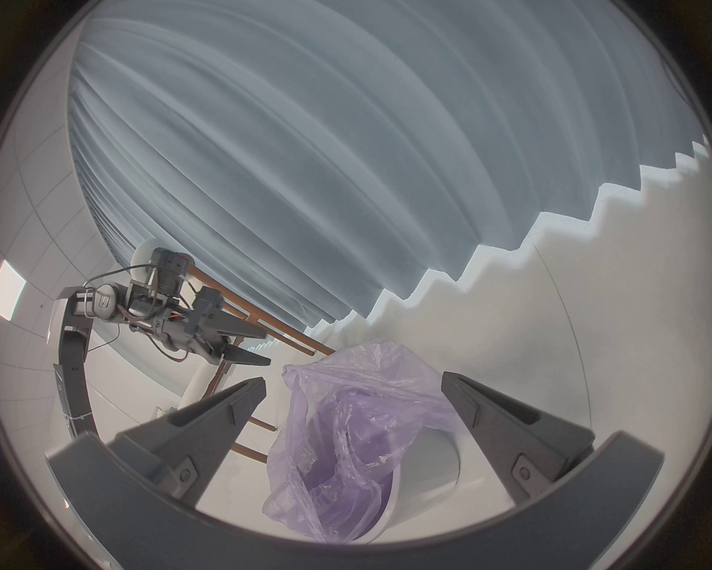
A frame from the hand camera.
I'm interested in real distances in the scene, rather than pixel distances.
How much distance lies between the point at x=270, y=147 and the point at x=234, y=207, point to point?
23.8 cm.
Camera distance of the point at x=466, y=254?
46.8 cm.
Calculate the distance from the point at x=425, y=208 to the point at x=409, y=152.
12.7 cm.
